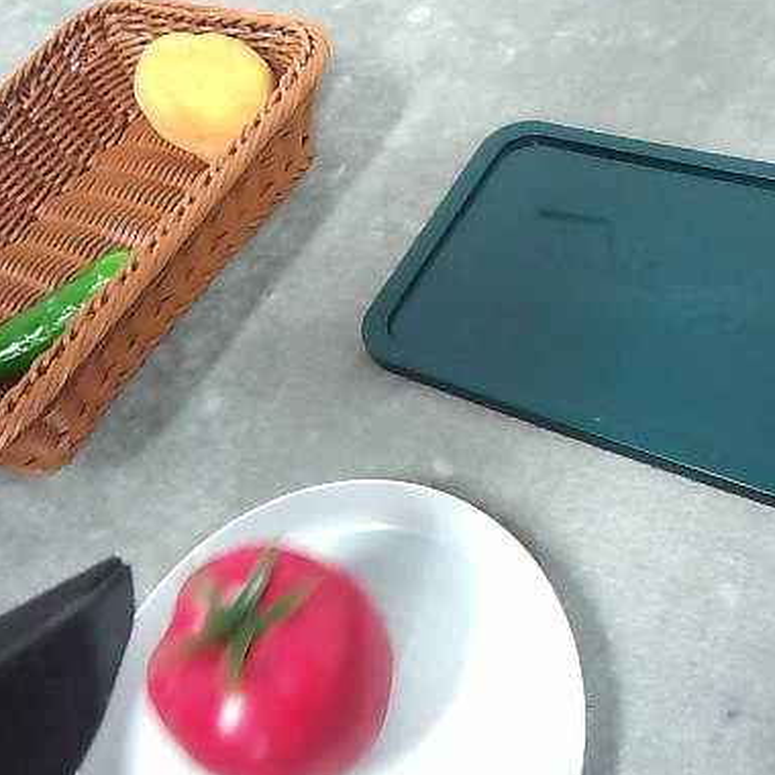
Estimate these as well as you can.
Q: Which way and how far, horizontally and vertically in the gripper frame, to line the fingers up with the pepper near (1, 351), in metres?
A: left: 0.223; down: 0.082
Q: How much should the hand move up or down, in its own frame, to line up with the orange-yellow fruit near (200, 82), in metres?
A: up: 0.035
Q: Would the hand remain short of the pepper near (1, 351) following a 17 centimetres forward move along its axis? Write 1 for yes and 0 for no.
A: 1
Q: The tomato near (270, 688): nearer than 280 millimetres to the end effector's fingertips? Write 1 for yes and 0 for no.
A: 1
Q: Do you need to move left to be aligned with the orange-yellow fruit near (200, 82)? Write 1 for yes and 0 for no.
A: 1
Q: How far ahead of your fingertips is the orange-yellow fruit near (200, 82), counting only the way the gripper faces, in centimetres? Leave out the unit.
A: 39.3
